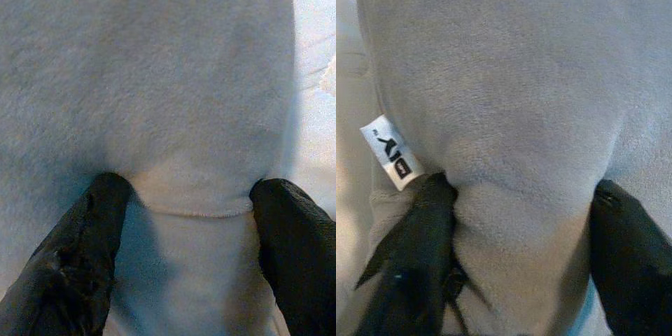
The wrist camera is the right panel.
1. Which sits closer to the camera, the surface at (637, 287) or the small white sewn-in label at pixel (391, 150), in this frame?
It's the surface at (637, 287).
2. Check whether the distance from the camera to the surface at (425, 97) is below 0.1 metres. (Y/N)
Y
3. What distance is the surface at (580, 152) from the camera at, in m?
The surface at (580, 152) sits about 0.077 metres away.
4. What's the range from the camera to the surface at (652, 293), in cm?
Maybe 6.3 centimetres.
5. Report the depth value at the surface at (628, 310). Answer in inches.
Approximately 2.7 inches.
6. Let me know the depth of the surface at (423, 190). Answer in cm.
8.4 centimetres.
